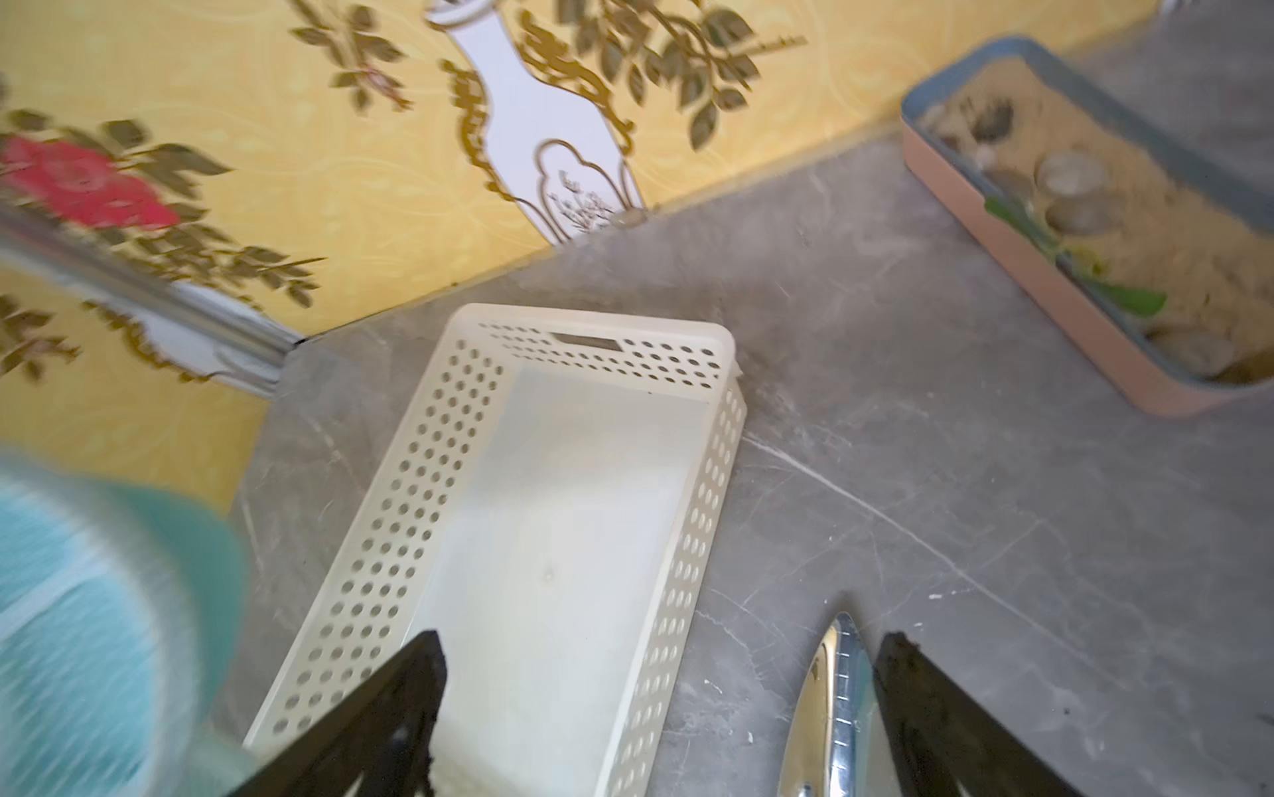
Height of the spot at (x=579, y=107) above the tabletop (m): 0.103
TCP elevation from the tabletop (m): 0.207
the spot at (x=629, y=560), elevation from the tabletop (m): 0.000
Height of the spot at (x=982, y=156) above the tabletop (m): 0.037
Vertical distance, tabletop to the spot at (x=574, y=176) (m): 0.049
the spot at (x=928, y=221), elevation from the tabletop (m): 0.000
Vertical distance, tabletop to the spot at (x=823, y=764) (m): 0.018
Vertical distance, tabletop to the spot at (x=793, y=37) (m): 0.079
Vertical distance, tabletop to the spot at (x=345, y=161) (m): 0.151
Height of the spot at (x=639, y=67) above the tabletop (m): 0.109
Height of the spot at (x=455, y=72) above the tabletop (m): 0.167
